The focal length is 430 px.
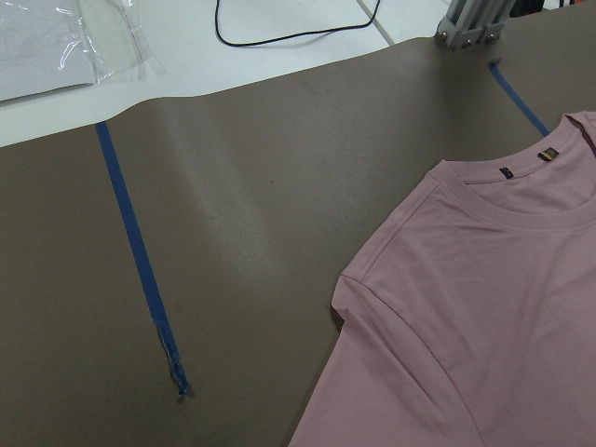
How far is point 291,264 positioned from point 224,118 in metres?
0.161

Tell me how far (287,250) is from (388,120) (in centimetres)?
17.4

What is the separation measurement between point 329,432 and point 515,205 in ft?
0.829

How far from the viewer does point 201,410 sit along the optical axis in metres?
0.287

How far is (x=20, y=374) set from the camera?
0.948 ft

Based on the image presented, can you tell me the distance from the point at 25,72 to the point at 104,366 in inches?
17.44

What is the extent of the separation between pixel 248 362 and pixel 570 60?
1.585ft

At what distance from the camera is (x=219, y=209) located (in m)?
0.361

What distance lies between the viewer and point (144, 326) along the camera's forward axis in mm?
311

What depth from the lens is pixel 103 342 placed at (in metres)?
0.303

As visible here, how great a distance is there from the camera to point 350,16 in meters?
0.666

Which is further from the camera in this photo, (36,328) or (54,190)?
(54,190)

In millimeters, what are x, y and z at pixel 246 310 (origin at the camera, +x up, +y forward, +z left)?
(-63, 322, 39)

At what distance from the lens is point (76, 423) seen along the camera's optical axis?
0.278m

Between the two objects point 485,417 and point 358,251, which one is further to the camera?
point 358,251

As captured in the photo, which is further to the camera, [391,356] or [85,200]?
[85,200]

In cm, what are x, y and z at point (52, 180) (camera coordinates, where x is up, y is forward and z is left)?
(3.8, 36.3, 20.6)

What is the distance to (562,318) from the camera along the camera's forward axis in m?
0.337

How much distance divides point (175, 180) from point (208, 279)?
97mm

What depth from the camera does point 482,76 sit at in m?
0.464

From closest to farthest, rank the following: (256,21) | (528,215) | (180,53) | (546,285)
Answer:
(546,285), (528,215), (180,53), (256,21)

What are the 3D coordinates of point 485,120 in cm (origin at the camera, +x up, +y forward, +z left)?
(10.6, 43.5, -18.8)

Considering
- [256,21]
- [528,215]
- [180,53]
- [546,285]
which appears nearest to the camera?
[546,285]
